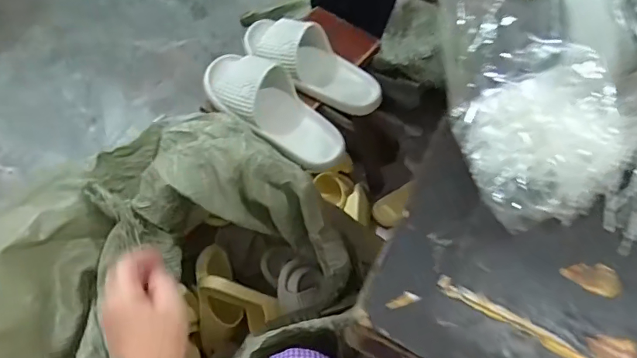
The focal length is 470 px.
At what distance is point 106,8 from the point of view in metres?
1.788

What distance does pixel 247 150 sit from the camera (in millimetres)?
647

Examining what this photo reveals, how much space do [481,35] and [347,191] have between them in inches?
34.61

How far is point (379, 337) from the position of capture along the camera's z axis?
26.0 centimetres

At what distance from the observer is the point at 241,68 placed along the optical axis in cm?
79.9

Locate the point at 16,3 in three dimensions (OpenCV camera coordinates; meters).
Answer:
(-1.301, -0.758, 1.999)

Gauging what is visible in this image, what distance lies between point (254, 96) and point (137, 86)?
106.5 cm

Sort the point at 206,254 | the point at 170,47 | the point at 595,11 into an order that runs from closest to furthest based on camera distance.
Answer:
the point at 595,11
the point at 206,254
the point at 170,47

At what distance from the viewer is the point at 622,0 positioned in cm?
39.2

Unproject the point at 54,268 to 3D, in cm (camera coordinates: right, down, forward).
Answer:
(-43.2, 14.7, 76.1)

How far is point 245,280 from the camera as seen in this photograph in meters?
1.033

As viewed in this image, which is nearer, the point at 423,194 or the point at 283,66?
the point at 423,194

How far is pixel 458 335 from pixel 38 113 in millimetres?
1690

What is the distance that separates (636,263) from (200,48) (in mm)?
1688

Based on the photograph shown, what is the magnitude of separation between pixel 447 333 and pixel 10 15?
2.379m

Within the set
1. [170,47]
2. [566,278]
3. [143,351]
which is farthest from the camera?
[170,47]

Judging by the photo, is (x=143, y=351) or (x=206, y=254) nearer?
(x=143, y=351)

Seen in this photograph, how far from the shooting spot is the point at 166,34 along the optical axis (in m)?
1.759

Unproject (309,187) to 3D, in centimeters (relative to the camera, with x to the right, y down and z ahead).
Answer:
(-1.3, 1.3, 69.6)

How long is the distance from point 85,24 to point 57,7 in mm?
134

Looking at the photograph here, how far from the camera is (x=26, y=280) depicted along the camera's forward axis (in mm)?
700

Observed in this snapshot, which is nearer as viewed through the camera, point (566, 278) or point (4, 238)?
point (566, 278)

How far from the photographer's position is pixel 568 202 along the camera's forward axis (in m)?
0.291
